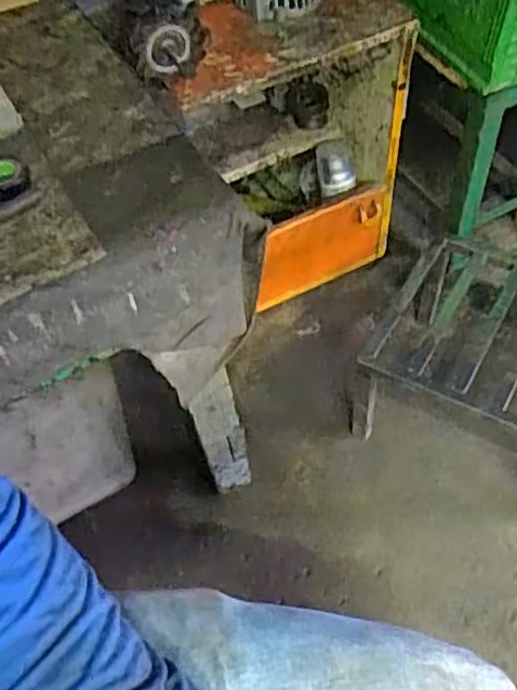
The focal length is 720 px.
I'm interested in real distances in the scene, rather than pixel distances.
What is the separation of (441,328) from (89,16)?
73.9cm

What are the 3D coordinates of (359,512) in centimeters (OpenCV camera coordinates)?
(15.8, 26.1, 110.8)

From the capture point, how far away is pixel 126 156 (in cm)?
79.8

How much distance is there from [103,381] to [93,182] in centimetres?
25.2

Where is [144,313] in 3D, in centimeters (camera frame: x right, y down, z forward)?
(-11.7, -3.2, 74.9)

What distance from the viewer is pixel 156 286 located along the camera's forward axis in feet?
2.41

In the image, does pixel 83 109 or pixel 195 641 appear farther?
pixel 83 109

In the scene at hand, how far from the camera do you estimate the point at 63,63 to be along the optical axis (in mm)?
925

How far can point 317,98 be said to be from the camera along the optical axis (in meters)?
1.27

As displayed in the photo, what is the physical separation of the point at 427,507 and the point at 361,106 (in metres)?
0.68

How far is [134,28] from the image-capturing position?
3.143ft

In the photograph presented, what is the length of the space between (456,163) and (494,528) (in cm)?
65.0

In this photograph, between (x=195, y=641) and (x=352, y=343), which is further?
(x=352, y=343)

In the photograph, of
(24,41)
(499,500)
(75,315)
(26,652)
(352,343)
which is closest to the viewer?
(26,652)

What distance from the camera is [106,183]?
78.4 cm

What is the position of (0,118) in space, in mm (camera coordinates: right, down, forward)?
(-301, -263, 875)

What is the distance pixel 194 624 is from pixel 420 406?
82.0cm

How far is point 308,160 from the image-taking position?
137.8 cm

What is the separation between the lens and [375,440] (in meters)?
1.18

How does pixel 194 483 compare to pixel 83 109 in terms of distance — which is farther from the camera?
pixel 194 483

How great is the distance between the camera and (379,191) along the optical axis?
129.9 centimetres

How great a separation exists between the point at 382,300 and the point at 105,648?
1078 mm

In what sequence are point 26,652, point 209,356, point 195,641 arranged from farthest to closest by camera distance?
point 209,356 > point 195,641 > point 26,652
